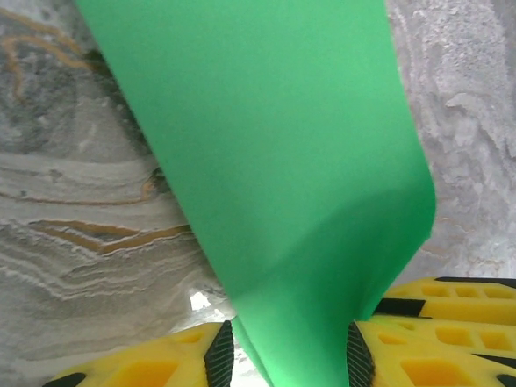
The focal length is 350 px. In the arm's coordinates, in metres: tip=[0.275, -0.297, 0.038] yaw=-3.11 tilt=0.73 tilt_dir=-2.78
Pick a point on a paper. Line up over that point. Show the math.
Paper: at (290, 175)
Where the gripper would land: (257, 317)
Gap right in the image ≈ 0.010 m
Gap up in the image ≈ 0.043 m
Image right, in the arm's axes = (cos(yaw), sin(yaw)) = (cos(-3.11), sin(-3.11)) = (-1.000, -0.032)
Image up, in the arm's axes = (-sin(yaw), cos(yaw)) = (0.032, -1.000)
Move = gap right · image right + gap up · image up = 0.010 · (-1.000, -0.032) + 0.043 · (0.032, -1.000) = (-0.009, -0.043) m
Goal = tip + move = (0.275, -0.297) + (-0.009, -0.043) = (0.266, -0.340) m
Distance to move = √((-0.009)² + (-0.043)²) = 0.044 m
Lined up before moving (within 0.02 m)? 0.044 ≥ 0.02, so no
